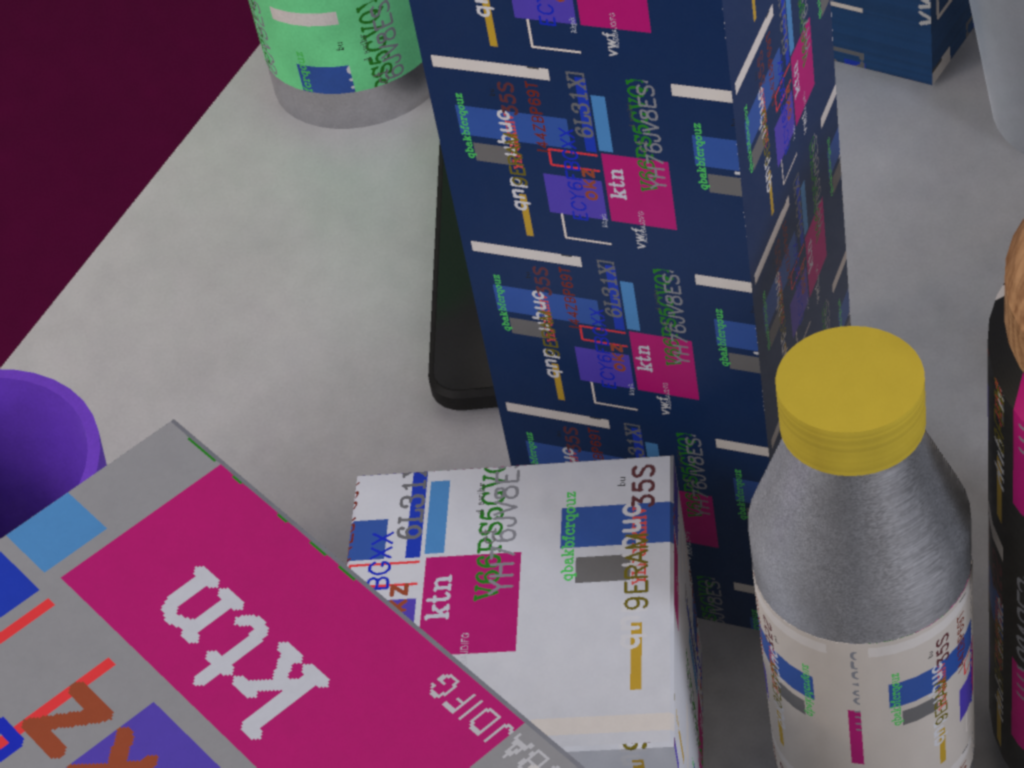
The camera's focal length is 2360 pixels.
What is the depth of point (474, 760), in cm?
23.3
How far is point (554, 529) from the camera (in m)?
0.548
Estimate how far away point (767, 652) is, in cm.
53.1
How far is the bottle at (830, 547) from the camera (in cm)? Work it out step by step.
True size ~ 4.6 cm
Endpoints: (751, 548), (971, 546)
Size in pixels = sqrt((971 - 751)**2 + (548 - 546)**2) = 220 px
Distance = focal length * true size / size in pixels = 2360 * 4.6 / 220 = 49.3 cm
